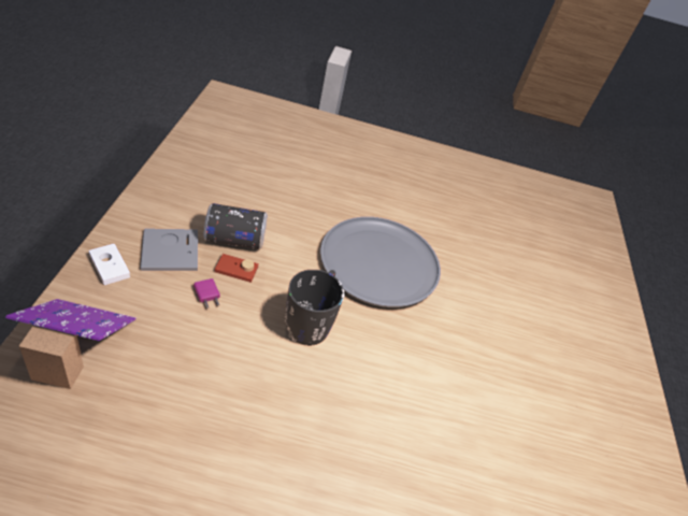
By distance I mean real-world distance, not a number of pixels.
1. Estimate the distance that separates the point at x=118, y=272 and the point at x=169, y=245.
11.1 cm.
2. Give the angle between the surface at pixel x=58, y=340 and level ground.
0°.
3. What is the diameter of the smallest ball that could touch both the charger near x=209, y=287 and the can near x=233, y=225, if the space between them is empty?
8.3 cm.
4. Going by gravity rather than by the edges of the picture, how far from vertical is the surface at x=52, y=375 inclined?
0°.
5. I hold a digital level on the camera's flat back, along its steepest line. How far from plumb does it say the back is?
44°.
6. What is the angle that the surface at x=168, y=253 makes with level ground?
0°.
